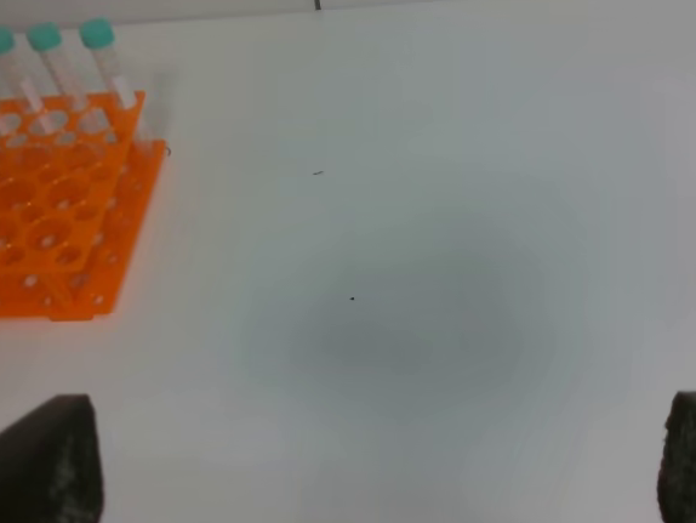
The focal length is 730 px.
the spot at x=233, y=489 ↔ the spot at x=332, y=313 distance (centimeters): 12.6
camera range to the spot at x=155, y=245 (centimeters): 52.5
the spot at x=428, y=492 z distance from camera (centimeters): 38.9
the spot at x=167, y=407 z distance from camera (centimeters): 43.8
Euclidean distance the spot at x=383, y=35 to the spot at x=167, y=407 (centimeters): 39.9
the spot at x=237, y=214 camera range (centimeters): 53.8
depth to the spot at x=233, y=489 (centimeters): 40.1
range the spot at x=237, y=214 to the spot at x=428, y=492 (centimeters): 24.9
